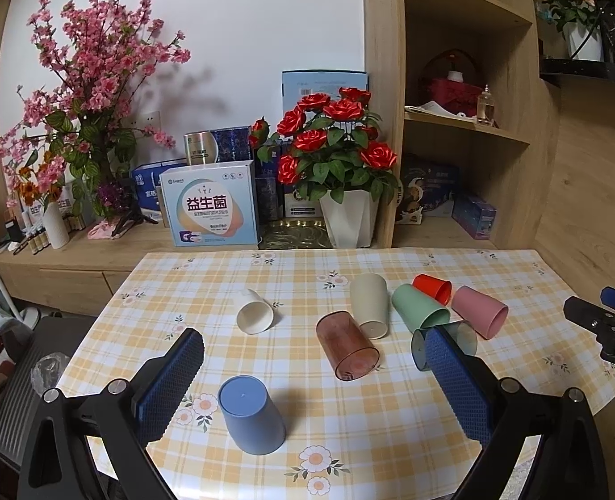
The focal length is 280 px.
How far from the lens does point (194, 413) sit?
1.039ft

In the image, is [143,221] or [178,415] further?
[143,221]

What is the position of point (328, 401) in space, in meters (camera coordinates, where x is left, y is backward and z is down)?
(-0.029, -0.344, 0.212)

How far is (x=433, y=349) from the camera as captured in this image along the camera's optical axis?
0.102 m

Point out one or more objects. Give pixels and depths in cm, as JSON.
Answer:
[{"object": "rose pot", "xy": [346, 216], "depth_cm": 67.9}, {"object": "yellow plaid cloth", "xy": [359, 435], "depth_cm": 29.3}, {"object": "blue cup", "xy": [250, 415], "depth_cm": 23.0}]

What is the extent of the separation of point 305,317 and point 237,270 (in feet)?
0.737

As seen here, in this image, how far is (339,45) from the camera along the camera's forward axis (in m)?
0.743

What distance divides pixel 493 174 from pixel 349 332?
30.29 inches

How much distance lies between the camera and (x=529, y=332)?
0.409 meters

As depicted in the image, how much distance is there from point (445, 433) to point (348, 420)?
139 millimetres

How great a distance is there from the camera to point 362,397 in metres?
0.346

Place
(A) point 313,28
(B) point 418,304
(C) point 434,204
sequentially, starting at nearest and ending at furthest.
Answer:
1. (B) point 418,304
2. (A) point 313,28
3. (C) point 434,204

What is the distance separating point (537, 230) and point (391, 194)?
57.2 cm

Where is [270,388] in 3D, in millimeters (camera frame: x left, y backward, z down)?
(54, -364, 202)

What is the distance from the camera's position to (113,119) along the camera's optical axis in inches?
28.40

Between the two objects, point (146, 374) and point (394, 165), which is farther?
point (394, 165)

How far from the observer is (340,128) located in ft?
1.747

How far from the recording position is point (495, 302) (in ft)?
1.320
